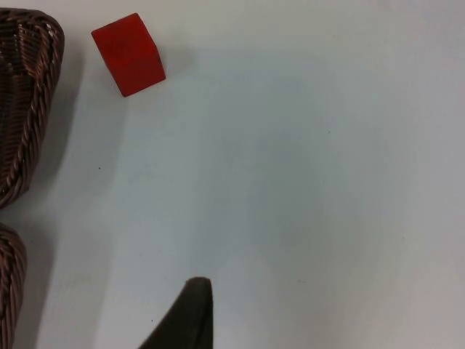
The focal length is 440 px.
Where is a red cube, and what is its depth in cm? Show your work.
Pixel: (126, 46)
Edges: (107, 65), (154, 43)
Size in the image = √((154 - 107)² + (65 - 43)²) = 52 px
Actual size ≈ 4.9 cm
Distance = focal length × actual size / size in the image = 440 × 4.9 / 52 = 41.5 cm
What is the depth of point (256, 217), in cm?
40.9
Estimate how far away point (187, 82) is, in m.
0.461
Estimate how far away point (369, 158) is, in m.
0.428
